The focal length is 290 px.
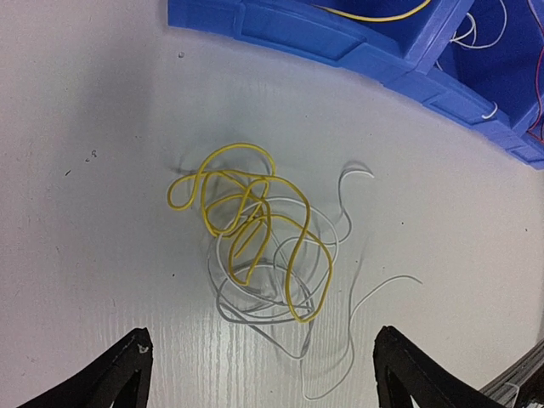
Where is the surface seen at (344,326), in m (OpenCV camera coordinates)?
(0.060, 0.094, 0.194)

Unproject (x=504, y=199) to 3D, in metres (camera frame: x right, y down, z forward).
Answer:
(0.299, 0.000, 0.273)

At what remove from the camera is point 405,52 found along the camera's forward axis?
0.149 m

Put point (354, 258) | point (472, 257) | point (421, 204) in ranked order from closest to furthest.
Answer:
point (354, 258), point (421, 204), point (472, 257)

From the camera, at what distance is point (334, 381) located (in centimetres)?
19.0

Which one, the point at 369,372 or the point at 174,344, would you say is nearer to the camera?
the point at 174,344

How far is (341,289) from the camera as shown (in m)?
0.194

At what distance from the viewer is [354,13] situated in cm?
20.0

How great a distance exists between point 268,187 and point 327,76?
0.098m

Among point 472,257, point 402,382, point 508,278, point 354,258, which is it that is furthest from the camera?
point 508,278

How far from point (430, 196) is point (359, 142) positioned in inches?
3.44

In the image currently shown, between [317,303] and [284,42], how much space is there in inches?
6.76

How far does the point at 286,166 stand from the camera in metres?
0.187

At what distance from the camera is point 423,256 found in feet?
0.724

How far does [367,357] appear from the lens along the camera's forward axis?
0.653 feet

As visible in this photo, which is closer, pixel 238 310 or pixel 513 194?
pixel 238 310

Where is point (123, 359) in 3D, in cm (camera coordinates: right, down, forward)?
(-4.2, 4.8, 7.1)

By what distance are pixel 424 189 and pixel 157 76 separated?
0.226 metres

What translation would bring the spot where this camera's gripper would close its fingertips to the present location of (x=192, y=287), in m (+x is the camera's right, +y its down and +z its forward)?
(-0.042, 0.000, 0.072)

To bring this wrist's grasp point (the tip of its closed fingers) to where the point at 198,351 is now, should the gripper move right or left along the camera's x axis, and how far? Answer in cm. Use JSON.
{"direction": "left", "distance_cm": 4.1}

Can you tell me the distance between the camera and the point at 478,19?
21.6 centimetres

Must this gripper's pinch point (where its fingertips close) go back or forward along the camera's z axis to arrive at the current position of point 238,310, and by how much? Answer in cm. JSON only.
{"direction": "forward", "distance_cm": 7.9}

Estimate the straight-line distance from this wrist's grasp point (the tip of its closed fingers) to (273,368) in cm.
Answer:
10.5

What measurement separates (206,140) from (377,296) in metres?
0.168

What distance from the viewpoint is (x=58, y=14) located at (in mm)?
144

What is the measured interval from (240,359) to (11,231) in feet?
0.554
